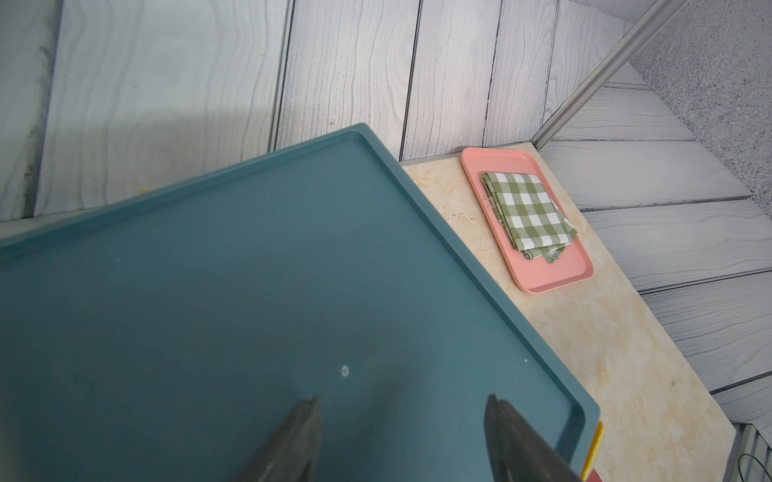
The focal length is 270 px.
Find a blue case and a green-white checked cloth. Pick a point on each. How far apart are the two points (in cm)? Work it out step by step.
Blue case: at (194, 305), depth ≈ 10.0 cm
Green-white checked cloth: at (540, 231), depth ≈ 52.9 cm
Offset across the image ≈ 36.3 cm
Depth offset = 52.9 − 10.0 = 42.9 cm
Distance = √(offset across the image² + depth offset²) = √(36.3² + 42.9²) = 56.2 cm
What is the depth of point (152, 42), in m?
0.22
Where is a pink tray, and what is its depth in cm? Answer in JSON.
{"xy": [540, 276], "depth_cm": 49.8}
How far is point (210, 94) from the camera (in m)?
0.27
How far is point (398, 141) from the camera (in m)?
0.46
